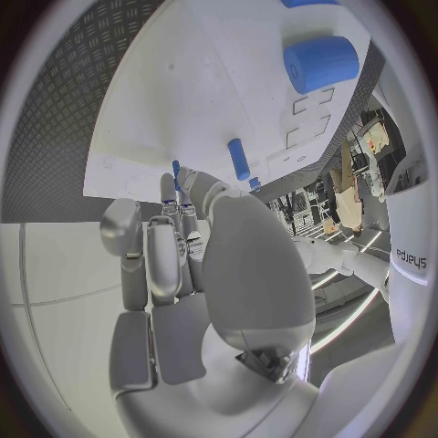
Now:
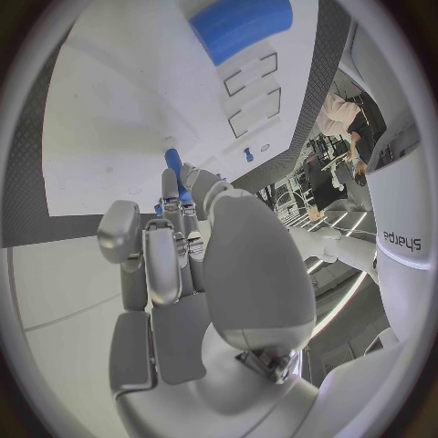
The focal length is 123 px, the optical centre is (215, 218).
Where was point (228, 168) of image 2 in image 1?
[265, 172]
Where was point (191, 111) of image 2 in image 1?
[257, 119]
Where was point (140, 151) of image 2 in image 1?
[202, 144]
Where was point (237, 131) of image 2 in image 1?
[289, 144]
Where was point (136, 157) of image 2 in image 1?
[196, 149]
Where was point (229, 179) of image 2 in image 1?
[261, 183]
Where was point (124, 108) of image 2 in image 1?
[205, 99]
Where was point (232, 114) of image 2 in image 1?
[291, 130]
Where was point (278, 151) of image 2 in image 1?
[310, 162]
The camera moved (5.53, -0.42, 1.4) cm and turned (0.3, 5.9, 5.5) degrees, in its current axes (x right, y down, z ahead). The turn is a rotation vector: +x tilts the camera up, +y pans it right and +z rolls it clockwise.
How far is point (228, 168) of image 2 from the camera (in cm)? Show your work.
Match in image 1: (265, 172)
Lens distortion: too large to triangulate
Depth ≈ 26.8 cm
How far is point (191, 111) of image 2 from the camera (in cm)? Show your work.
Match in image 1: (257, 119)
Lens distortion: too large to triangulate
Depth ≈ 11.5 cm
